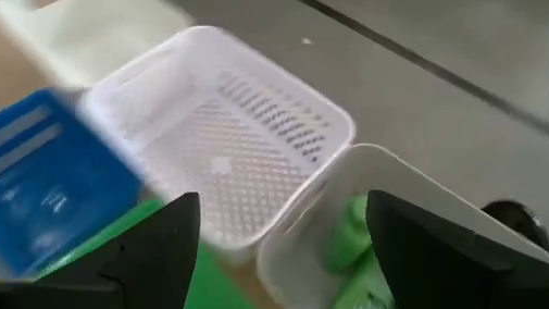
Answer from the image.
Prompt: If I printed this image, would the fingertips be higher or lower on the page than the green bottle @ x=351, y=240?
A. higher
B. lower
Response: A

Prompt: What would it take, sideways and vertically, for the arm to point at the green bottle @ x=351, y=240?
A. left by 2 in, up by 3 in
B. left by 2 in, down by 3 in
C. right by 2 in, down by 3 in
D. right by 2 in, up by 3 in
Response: C

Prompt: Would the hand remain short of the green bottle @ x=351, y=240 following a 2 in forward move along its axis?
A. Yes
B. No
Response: A

